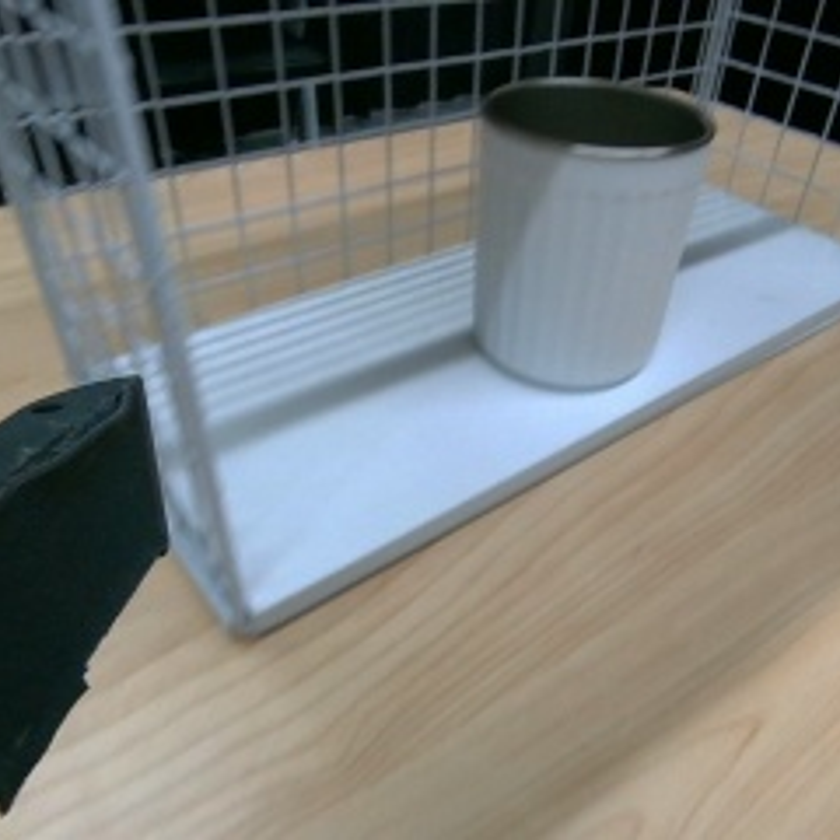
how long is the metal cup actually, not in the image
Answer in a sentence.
At full length, the metal cup measures close to 133mm.
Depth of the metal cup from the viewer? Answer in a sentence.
Seen from the camera, the metal cup lies at a depth of 258mm.
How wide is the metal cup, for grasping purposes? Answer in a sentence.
To grasp the metal cup, the gripper must open about 76mm.
